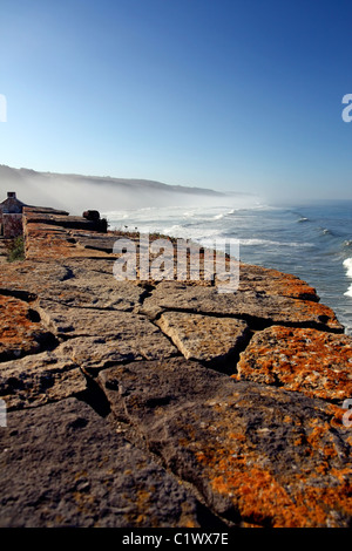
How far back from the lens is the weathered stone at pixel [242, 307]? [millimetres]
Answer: 1164 millimetres or so.
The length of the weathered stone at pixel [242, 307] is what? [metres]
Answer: Around 0.500 metres, longest side.
